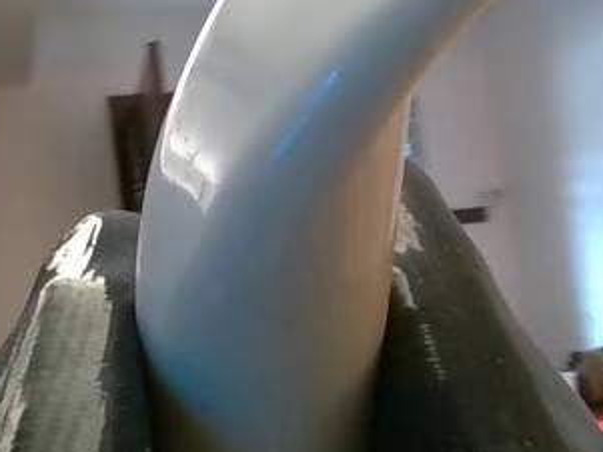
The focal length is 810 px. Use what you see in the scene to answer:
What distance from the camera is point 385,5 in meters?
0.084

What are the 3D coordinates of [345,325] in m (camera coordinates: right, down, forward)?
(0.003, 0.008, 0.063)

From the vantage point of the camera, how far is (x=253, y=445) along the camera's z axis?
0.214 feet

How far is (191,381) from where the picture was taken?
6.4cm

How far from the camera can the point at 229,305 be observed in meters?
0.061

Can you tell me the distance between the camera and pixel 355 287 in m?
0.063

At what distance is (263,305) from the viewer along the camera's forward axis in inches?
2.40

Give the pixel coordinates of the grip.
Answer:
(281, 253)

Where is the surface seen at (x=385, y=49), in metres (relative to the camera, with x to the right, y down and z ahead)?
(0.008, -0.017, 0.082)

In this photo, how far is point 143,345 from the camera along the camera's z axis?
6.6 centimetres

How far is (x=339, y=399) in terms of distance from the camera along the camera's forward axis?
65mm
